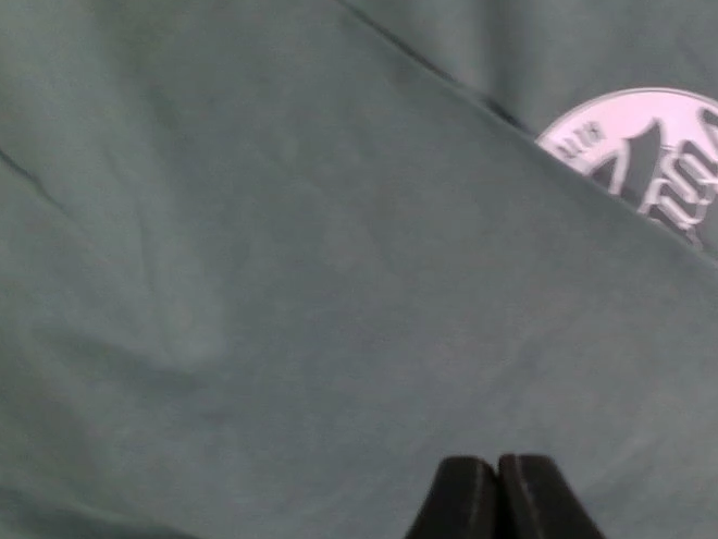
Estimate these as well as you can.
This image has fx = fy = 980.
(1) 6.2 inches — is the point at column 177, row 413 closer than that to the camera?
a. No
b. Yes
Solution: a. No
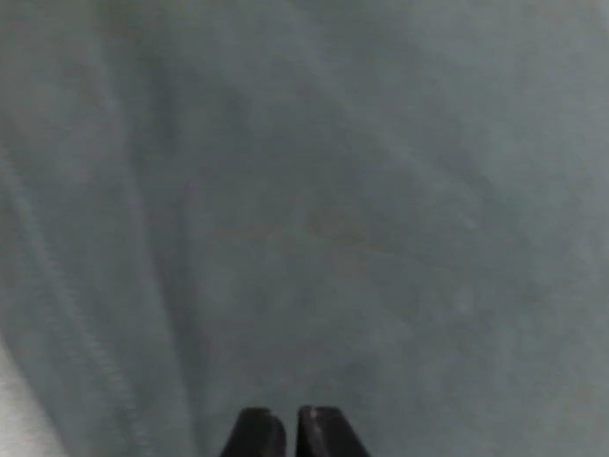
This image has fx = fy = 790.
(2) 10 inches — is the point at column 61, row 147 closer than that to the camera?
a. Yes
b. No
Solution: a. Yes
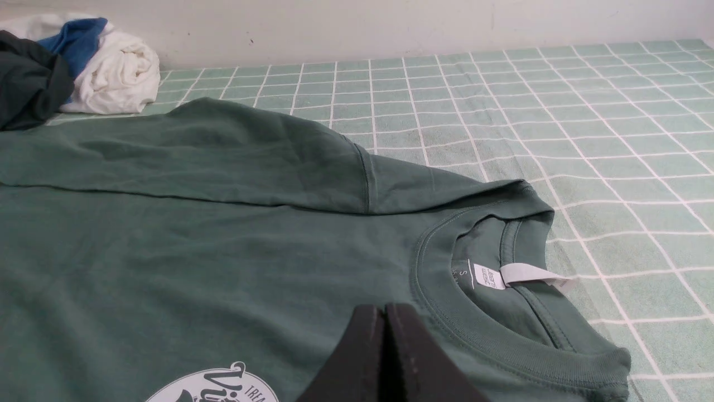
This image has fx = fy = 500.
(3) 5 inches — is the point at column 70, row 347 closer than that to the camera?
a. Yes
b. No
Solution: b. No
